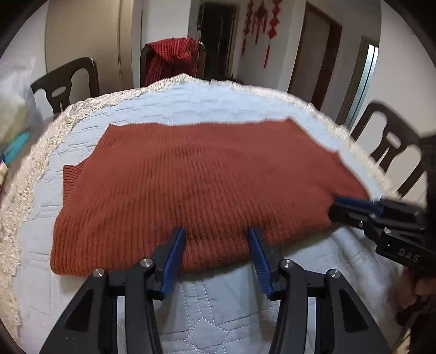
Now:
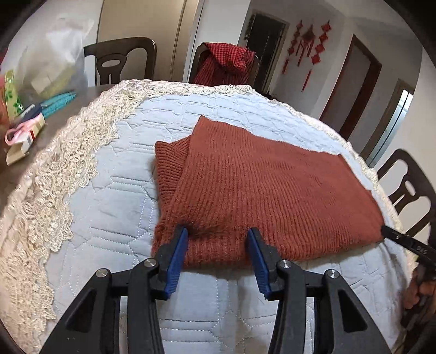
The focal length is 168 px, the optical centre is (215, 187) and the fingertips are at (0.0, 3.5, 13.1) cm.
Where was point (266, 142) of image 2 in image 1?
[180, 128]
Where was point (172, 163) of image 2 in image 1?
[72, 183]
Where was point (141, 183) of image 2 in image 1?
[57, 208]
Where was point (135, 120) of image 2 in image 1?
[63, 148]
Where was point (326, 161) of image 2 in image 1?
[269, 130]
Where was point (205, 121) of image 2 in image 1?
[111, 129]
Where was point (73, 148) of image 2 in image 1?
[22, 188]
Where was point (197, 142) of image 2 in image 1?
[97, 154]
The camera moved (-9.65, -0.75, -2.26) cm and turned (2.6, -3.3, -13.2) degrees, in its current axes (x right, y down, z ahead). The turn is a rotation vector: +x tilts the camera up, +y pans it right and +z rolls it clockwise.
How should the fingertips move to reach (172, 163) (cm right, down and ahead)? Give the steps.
Match in image 1: (72, 183)
Lens distortion: too large to triangulate
Depth by eye: about 15.8 cm
Right of the camera = (x - centre x) * depth / focal length = (172 - 215) * 15.8 / 168 = -4.0 cm
Down from the camera = (y - centre y) * depth / focal length = (163 - 187) * 15.8 / 168 = -2.3 cm
From the fingertips = (right, down, depth) - fingertips = (-4.0, -2.3, 15.8) - (0.0, 3.5, 13.1) = (-4.0, -5.8, 2.7) cm
Between the fingers? no
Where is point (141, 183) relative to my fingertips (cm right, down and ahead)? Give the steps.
Match in image 1: (57, 208)
Lens distortion: too large to triangulate
Depth by eye: about 15.5 cm
Right of the camera: about -7.4 cm
Down from the camera: about -0.4 cm
From the fingertips = (right, down, depth) - fingertips = (-7.4, -0.4, 15.5) - (0.0, 3.5, 13.1) = (-7.4, -3.9, 2.4) cm
Between the fingers? no
